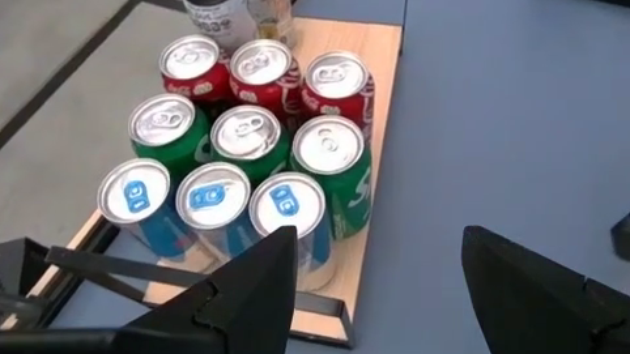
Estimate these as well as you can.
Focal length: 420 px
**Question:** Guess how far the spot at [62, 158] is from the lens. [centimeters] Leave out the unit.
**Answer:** 153.3

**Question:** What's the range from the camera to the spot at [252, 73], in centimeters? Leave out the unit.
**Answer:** 37.1

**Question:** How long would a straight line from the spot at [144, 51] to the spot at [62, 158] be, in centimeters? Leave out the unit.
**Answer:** 53.2

